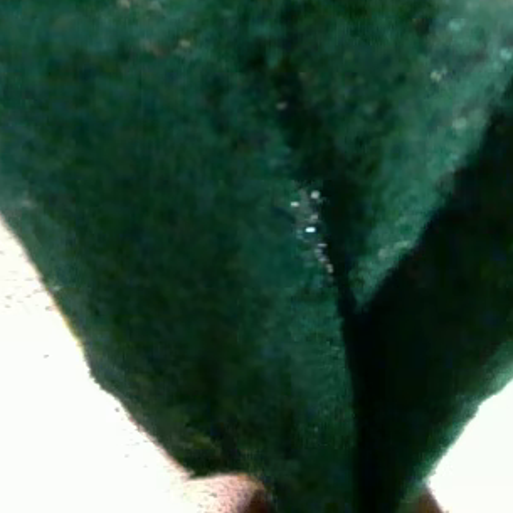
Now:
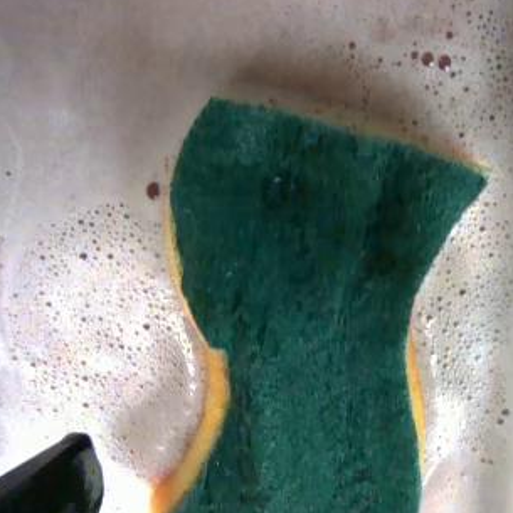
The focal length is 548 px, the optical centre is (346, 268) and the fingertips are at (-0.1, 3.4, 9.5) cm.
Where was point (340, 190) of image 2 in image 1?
[376, 131]
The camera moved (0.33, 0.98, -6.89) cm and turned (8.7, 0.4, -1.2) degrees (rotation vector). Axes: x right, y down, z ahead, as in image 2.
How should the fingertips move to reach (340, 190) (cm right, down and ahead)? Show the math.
Match in image 1: (376, 131)
Lens distortion: small
Corrected for the turn = (376, 131) rotated by (-8.7, -0.4, 1.2) degrees = (373, 217)
Disparity in x = 373 - 340 = 33 px
Pixels from centre = 373 - 346 = 27 px
Depth = (focal length × move right - pixels from centre × move ahead) / disparity = (548 × 0.33 - 27 × (-6.89)) / 33 = (180.84 - (-186.03)) / 33 = 366.87 / 33 = 11.1 cm
Right of the camera = (x - centre x) × depth / focal length = (340 - 346) × 11.1 / 548 = -0.1 cm
Down from the camera = (y - centre y) × depth / focal length = (190 - 268) × 11.1 / 548 = -1.6 cm
Offset = (right, down, depth) - fingertips = (-0.1, -1.6, 11.1) - (-0.1, 3.4, 9.5) = (0.0, -5.0, 1.6) cm
Would the fingertips close on that exact spot? no
